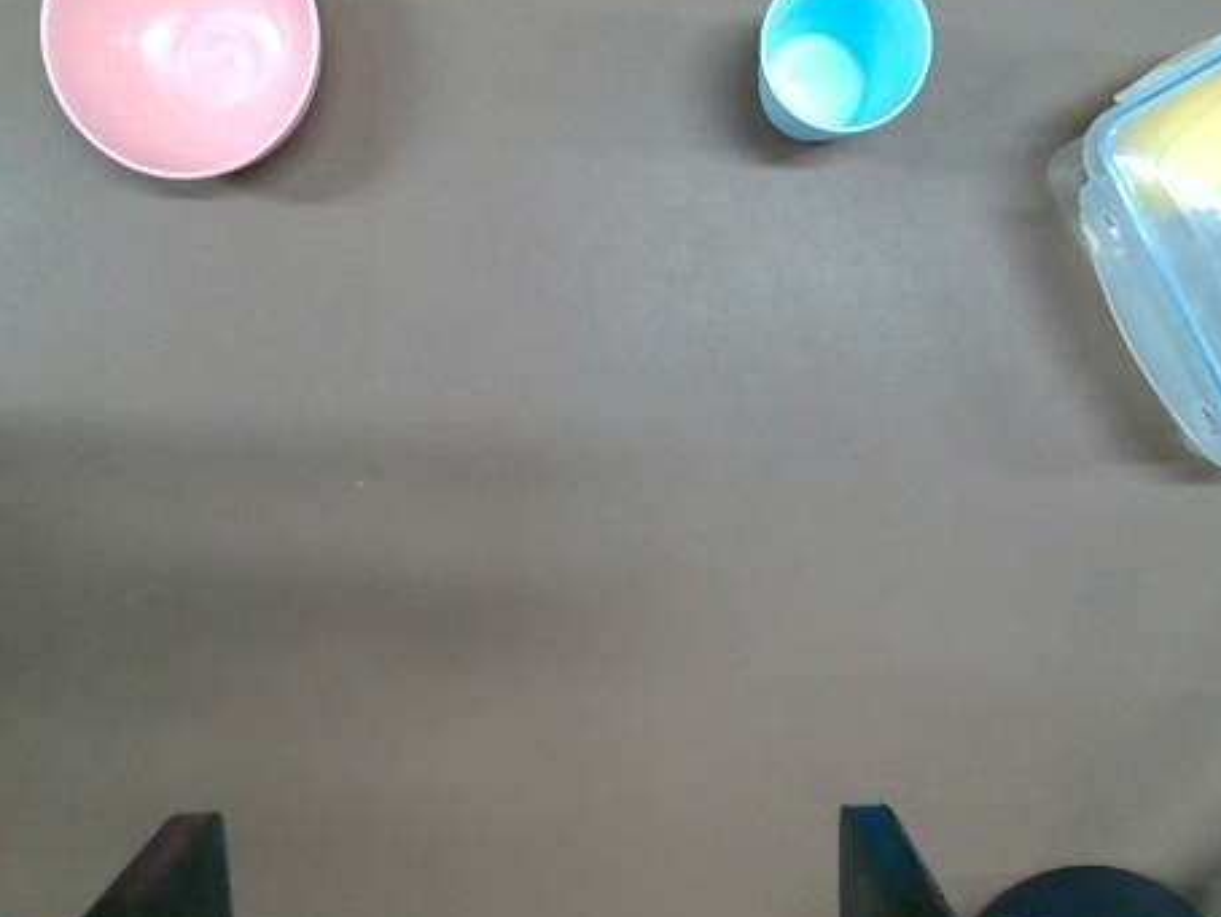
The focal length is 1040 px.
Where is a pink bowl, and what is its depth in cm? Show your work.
Pixel: (181, 36)
Endpoints: (38, 34), (321, 34)
Apparent size = 321 - 38 = 283 px
True size: about 13.4 cm
Depth = focal length * true size / apparent size = 1040 * 13.4 / 283 = 49.2 cm
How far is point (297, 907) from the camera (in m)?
0.60
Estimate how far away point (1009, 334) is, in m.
0.56
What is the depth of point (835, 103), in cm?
54.5
